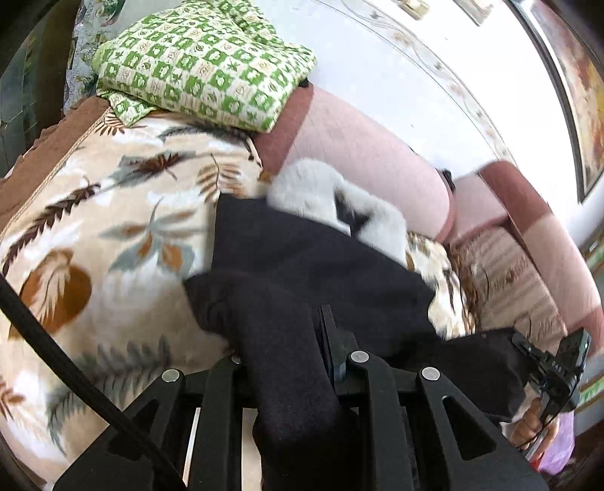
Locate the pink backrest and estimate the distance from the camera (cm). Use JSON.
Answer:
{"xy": [378, 159], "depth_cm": 60.7}

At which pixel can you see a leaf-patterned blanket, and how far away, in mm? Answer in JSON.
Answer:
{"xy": [113, 227], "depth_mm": 257}

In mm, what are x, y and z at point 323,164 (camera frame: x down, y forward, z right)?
(-179, 453, 47)

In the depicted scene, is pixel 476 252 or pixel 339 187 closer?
pixel 339 187

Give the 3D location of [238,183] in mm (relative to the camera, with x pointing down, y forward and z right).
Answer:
(-144, 461, -130)

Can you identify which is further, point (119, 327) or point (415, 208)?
point (415, 208)

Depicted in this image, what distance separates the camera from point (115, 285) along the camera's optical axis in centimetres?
21.9

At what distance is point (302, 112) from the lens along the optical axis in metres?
0.52

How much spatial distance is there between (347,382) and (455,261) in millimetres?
957

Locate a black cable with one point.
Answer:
(57, 363)

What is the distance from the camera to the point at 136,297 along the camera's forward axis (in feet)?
0.75

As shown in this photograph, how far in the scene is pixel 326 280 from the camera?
1.018ft

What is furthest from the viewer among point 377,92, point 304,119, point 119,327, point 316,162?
point 377,92

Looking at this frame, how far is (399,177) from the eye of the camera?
0.65 m

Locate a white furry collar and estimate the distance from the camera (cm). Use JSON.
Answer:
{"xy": [317, 189], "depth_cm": 42.7}

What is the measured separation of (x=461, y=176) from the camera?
90.7 cm

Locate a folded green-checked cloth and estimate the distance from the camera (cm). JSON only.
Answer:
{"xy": [204, 64], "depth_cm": 32.0}

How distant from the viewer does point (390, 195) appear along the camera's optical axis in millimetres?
655

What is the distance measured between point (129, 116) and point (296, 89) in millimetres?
441

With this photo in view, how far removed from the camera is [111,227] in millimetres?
254

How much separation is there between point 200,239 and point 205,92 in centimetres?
30.2

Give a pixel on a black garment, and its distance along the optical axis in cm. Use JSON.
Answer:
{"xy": [302, 264], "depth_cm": 30.6}

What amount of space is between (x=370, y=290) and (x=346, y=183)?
27.3 centimetres
